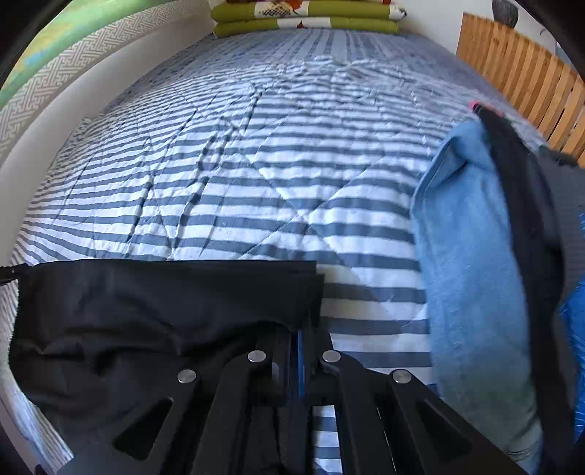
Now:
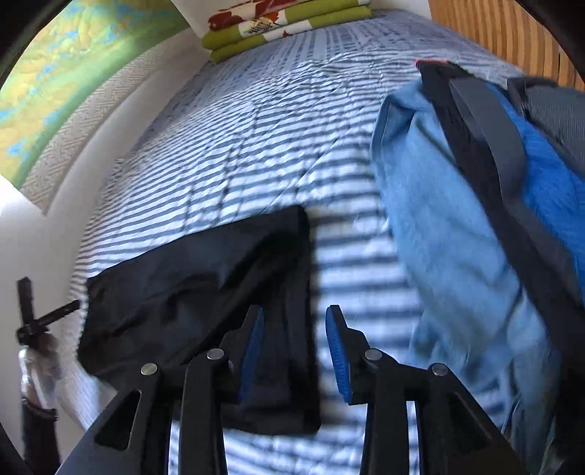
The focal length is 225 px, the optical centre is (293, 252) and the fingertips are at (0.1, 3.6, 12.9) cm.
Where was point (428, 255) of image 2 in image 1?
[467, 364]
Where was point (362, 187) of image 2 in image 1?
[400, 252]
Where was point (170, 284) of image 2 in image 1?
[107, 323]
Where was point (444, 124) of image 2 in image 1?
[508, 197]
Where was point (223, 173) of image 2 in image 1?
[196, 169]
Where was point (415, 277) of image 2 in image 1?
[445, 381]
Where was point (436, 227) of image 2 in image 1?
[482, 332]
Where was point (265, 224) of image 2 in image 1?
[262, 289]
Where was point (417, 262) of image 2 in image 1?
[452, 368]
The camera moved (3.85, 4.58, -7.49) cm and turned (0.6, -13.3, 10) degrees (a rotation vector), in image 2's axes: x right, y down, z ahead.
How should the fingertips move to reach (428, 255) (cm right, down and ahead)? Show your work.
Match in image 1: (467, 364)
Lens distortion: too large to triangulate
Estimated depth ~ 14.1 cm
Right of the camera ~ 9.7 cm
Down from the camera ~ 0.3 cm
From the fingertips = (right, down, depth) - fingertips = (9.7, 0.3, 14.1) - (0.1, 3.6, 12.9) = (9.6, -3.3, 1.2) cm
Would the fingertips close on that exact spot? no
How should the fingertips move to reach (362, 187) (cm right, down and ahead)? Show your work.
Match in image 1: (400, 252)
Lens distortion: small
Without the rotation = (400, 252) rotated by (-0.6, 13.3, -10) degrees = (471, 228)
Parallax in x = 471 - 362 = 109 px
Pixels from centre = 471 - 293 = 178 px
Depth = (focal length * move right - pixels from centre * move ahead) / parallax = (225 * 3.85 - 178 * (-7.49)) / 109 = (866.25 - (-1333.22)) / 109 = 2199.47 / 109 = 20.2 cm
Right of the camera ~ 6.6 cm
Down from the camera ~ -6.2 cm
From the fingertips = (right, down, depth) - fingertips = (6.6, -6.2, 20.2) - (0.1, 3.6, 12.9) = (6.5, -9.8, 7.3) cm
Would the fingertips close on that exact spot? no
